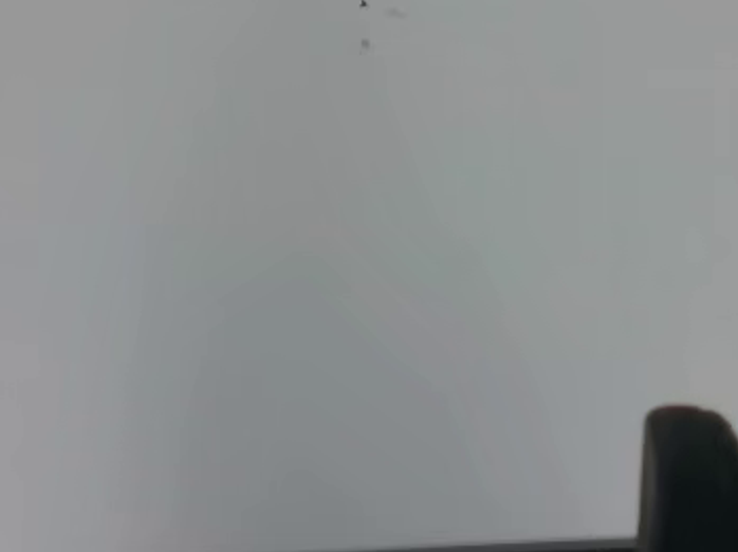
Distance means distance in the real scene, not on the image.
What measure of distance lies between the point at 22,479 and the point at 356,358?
0.430 ft

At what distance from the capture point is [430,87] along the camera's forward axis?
0.552 meters

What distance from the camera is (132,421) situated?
506mm

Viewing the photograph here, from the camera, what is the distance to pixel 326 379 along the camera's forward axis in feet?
1.657

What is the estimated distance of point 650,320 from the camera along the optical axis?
19.73 inches

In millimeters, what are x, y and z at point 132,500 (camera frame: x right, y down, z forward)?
(-87, 83, 494)

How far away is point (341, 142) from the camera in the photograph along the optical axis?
1.789 ft

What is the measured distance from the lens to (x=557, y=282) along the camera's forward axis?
20.13 inches

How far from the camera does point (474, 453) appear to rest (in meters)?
0.488

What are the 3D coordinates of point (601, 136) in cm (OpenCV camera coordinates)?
(9.7, -5.8, 53.5)

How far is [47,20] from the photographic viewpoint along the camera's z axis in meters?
0.583

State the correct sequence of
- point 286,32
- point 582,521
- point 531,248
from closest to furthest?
point 582,521
point 531,248
point 286,32

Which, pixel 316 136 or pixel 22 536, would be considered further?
pixel 316 136

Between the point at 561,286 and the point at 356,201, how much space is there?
0.301 ft

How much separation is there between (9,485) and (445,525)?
16.3 cm

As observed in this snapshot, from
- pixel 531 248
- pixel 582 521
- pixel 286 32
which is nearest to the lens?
pixel 582 521

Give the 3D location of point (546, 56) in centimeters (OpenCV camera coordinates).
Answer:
(7.7, -9.5, 55.3)

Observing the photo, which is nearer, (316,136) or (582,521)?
(582,521)

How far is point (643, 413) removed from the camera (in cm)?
48.6

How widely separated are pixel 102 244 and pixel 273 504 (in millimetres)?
132

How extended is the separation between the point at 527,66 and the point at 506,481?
0.181 meters

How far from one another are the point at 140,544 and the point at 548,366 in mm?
164
